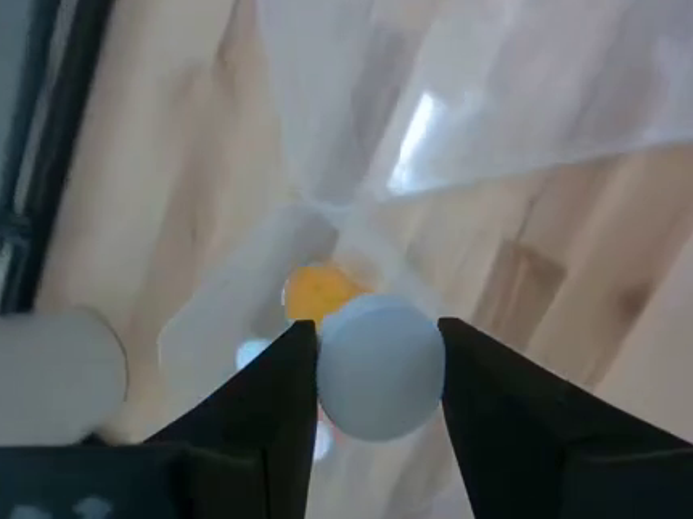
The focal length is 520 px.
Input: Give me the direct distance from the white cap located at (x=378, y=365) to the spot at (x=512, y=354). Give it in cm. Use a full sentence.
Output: The actual distance between the white cap located at (x=378, y=365) and the spot at (x=512, y=354) is close to 2.3 cm.
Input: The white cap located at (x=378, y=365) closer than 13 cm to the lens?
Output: Yep.
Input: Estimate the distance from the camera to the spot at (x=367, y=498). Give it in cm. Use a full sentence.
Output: The image puts the spot at (x=367, y=498) at a depth of 35.2 cm.
